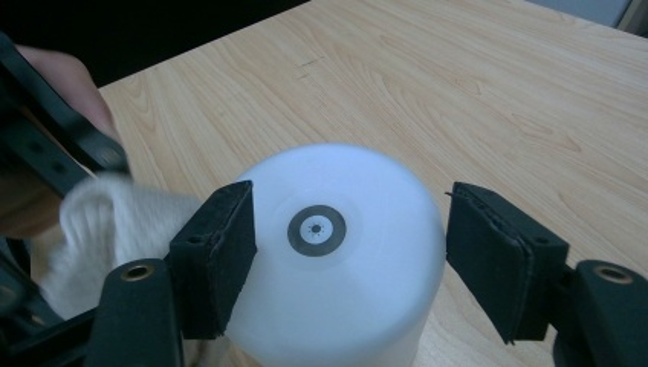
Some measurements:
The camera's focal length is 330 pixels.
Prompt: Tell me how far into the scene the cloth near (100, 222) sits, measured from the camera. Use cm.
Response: ~10.7 cm.

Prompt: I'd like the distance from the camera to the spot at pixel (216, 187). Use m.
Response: ~0.289 m.

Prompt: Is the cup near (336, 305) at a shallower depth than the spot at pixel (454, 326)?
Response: Yes.

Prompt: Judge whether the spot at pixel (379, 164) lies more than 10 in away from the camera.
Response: No.

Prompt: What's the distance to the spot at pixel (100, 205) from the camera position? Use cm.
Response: ~10.8 cm.

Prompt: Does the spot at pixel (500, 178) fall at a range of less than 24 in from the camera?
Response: Yes.

